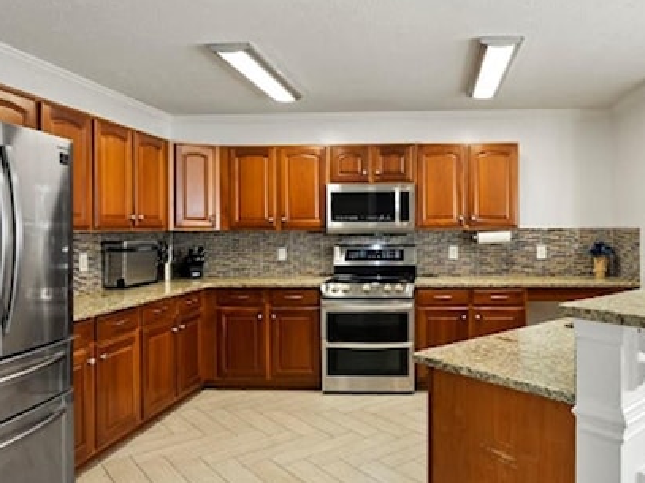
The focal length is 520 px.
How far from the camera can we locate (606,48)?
2894mm

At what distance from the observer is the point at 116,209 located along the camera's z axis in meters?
3.78

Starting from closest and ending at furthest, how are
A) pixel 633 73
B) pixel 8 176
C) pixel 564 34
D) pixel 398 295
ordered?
pixel 8 176 → pixel 564 34 → pixel 633 73 → pixel 398 295

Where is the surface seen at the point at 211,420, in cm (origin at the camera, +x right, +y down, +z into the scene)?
(-77, 128, 384)

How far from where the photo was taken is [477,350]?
1.80m

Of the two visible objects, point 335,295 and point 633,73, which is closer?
point 633,73

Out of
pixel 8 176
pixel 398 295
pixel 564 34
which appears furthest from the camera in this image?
pixel 398 295

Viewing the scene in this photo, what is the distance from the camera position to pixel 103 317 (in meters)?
3.21

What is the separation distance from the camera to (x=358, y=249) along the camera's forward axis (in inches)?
190

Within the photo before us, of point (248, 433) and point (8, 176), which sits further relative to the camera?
point (248, 433)

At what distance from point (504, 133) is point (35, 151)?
3.75 meters

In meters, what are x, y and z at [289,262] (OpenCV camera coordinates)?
(-0.30, 0.20, 5.04)

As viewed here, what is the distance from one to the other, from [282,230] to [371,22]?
7.98ft

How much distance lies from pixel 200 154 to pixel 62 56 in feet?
4.74

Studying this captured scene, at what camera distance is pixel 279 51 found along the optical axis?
3155 millimetres

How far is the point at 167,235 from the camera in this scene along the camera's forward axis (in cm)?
506

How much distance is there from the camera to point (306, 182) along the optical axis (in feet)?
15.3

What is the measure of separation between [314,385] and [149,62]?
2747 mm

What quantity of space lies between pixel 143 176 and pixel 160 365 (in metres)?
1.41

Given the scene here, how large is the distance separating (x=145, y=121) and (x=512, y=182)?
10.7ft

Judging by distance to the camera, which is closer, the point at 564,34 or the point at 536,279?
the point at 564,34

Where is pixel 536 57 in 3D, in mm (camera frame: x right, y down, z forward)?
(1361, -1168, 3103)

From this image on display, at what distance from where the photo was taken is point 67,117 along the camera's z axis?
128 inches
